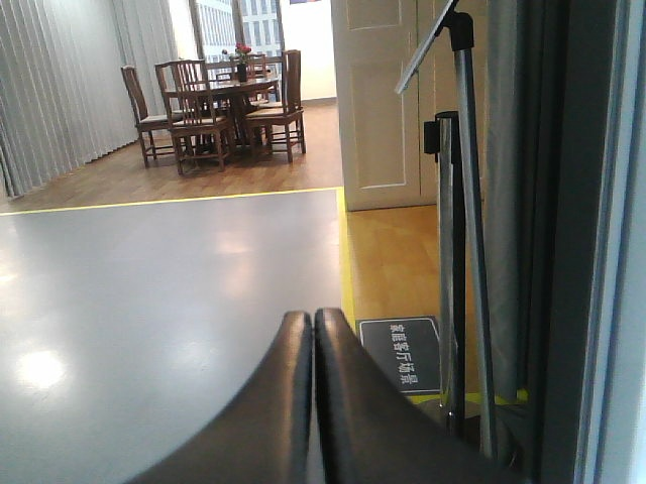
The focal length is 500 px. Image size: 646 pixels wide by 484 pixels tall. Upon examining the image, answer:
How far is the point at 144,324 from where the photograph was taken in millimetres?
2048

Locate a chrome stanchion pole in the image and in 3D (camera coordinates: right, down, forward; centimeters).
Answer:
(455,252), at (31.4, 7.1, 105.8)

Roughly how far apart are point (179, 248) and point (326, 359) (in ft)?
9.28

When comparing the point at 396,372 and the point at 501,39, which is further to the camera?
the point at 396,372

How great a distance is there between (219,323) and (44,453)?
0.72 m

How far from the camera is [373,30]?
8.931ft

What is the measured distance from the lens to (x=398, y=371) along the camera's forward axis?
1.59 meters

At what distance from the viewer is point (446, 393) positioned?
121.9cm

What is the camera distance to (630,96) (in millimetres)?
370

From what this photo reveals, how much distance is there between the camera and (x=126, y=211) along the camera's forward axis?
11.909 ft

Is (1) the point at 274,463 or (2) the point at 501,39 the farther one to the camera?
(2) the point at 501,39

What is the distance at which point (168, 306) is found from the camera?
2.17m

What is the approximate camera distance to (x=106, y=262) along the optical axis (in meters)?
2.75

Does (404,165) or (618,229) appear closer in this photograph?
(618,229)

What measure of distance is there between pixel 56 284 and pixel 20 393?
3.016ft

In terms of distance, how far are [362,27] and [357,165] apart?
0.78 m

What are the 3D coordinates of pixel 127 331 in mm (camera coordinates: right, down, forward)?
(-728, 452, 2013)

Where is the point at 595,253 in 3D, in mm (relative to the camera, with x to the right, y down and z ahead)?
(236, 28, 410)
